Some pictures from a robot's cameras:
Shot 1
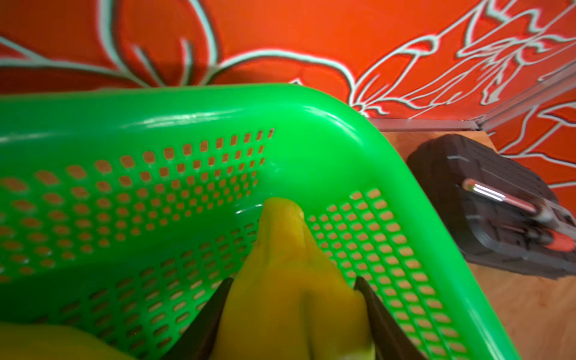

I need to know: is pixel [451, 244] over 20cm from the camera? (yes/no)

No

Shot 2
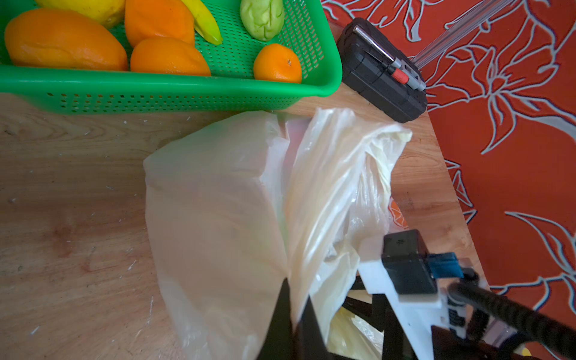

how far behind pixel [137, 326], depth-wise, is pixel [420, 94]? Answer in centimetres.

29.3cm

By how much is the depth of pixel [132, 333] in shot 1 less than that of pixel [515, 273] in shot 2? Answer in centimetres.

42.7cm

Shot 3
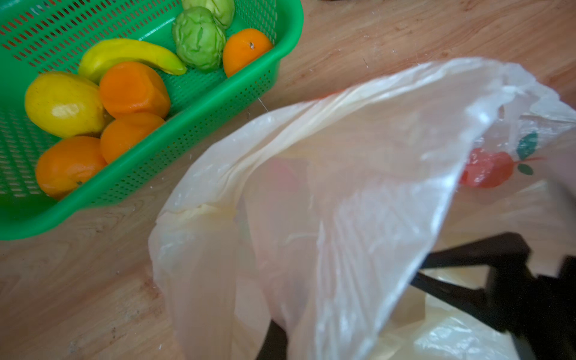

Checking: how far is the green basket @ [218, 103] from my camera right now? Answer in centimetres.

20.1cm

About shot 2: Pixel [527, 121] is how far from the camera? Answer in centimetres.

51.7cm

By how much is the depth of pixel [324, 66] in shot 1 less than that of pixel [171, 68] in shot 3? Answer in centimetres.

7.8cm

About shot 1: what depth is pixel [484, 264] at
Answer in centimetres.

24.6cm

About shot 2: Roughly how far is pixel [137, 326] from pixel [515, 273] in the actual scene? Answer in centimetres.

83.0cm

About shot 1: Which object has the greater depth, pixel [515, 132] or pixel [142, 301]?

Pixel [515, 132]

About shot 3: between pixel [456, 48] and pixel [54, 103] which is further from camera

Pixel [456, 48]

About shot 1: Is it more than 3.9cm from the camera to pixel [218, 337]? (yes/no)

Yes

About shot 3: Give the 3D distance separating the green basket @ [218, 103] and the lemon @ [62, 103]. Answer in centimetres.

19.2cm

